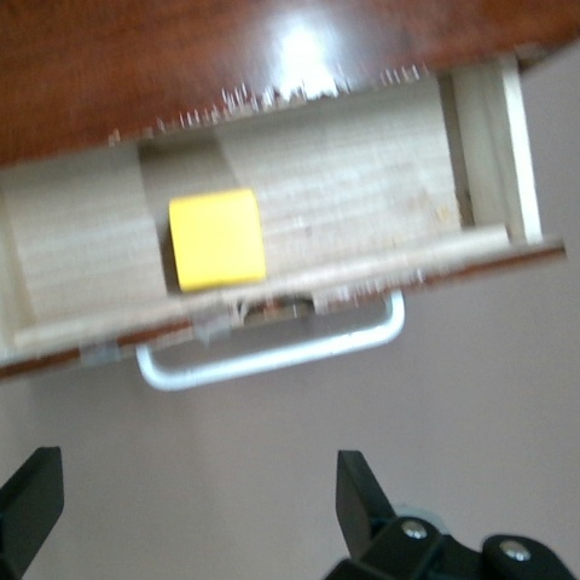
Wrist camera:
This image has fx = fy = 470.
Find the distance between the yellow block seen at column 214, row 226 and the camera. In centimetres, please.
Around 26.6 cm.
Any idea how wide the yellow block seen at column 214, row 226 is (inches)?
roughly 2.0 in
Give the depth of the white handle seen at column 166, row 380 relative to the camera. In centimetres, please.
Its depth is about 29.2 cm.
